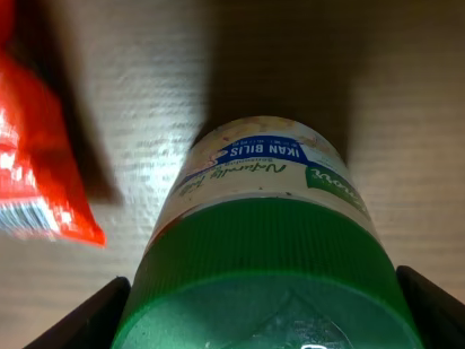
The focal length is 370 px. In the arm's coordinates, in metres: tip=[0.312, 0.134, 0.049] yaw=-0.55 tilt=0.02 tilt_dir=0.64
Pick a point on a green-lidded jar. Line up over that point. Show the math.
Green-lidded jar: pixel (266, 297)
Going straight down, the gripper lands at: (254, 194)
Error right in the picture: about 0.002 m
Error up in the picture: about 0.024 m, ignoring height (the point only appears below the landing spot because of the viewpoint)
Picture right, in the arm's axes = (cos(yaw), sin(yaw)) = (cos(-0.55), sin(-0.55)) = (0.853, -0.523)
Picture up, in the arm's axes = (-sin(yaw), cos(yaw)) = (0.523, 0.853)
Move = error right * picture right + error up * picture up = 0.002 * (0.853, -0.523) + 0.024 * (0.523, 0.853) = (0.014, 0.019) m
New position = tip + move = (0.312, 0.134) + (0.014, 0.019) = (0.326, 0.153) m
Length of the move = sqrt(0.014^2 + 0.019^2) = 0.024 m
Lined up before the move (within 0.02 m)? 0.024 >= 0.02, so no
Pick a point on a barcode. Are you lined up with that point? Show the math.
Barcode: pixel (16, 216)
Going straight down, the gripper lands at: (254, 194)
Error right in the picture: about -0.080 m
Error up in the picture: about 0.006 m, ignoring height (the point only appears below the landing spot because of the viewpoint)
Picture right, in the arm's axes = (cos(yaw), sin(yaw)) = (cos(-0.55), sin(-0.55)) = (0.853, -0.523)
Picture up, in the arm's axes = (-sin(yaw), cos(yaw)) = (0.523, 0.853)
Move = error right * picture right + error up * picture up = -0.080 * (0.853, -0.523) + 0.006 * (0.523, 0.853) = (-0.065, 0.047) m
New position = tip + move = (0.312, 0.134) + (-0.065, 0.047) = (0.247, 0.181) m
Length of the move = sqrt((-0.065)^2 + 0.047^2) = 0.080 m
Lined up (within 0.02 m)? 0.080 >= 0.02, so no
